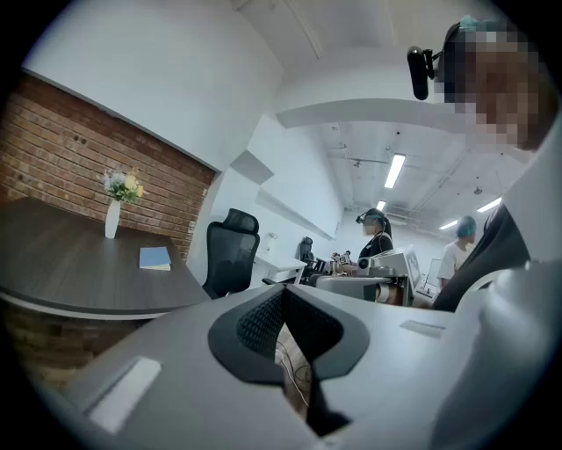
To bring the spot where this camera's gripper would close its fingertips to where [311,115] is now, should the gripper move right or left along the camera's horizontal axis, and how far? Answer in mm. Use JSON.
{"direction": "right", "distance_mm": 242}

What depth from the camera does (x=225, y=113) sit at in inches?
34.33

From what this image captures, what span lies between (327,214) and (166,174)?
3.443 m

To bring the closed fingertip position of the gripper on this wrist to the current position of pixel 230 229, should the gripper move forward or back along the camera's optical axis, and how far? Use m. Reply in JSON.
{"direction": "forward", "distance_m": 0.919}

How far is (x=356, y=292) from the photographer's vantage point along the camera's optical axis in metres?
0.127

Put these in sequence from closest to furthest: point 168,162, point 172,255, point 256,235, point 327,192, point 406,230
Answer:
point 172,255 → point 168,162 → point 256,235 → point 327,192 → point 406,230

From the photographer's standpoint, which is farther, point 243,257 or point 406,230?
point 406,230

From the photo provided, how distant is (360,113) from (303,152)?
125.5cm

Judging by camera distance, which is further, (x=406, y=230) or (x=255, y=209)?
(x=406, y=230)

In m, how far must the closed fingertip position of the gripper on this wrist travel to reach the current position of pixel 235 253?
1.054

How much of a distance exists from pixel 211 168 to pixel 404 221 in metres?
6.086

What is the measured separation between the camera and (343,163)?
9.411 feet

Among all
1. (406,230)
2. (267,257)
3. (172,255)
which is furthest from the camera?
(406,230)

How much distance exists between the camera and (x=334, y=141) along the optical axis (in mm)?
2304

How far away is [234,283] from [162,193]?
925mm

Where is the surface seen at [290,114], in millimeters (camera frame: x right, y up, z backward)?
(60, 1033, -1057)

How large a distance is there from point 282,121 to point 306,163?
3.380 ft

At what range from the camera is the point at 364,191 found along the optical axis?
12.688 feet

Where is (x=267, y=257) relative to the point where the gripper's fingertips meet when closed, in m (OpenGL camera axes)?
(-0.197, -0.348, -1.368)

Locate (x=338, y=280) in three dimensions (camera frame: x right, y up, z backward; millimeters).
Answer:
(59, -62, -130)

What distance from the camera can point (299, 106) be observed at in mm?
949

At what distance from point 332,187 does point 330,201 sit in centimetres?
39.8

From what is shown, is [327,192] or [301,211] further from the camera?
[327,192]

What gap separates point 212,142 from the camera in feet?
2.887

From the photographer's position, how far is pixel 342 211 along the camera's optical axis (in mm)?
4922

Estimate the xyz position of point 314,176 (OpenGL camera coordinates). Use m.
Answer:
(0.607, 0.919, -2.486)

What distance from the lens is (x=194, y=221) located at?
105.2 centimetres
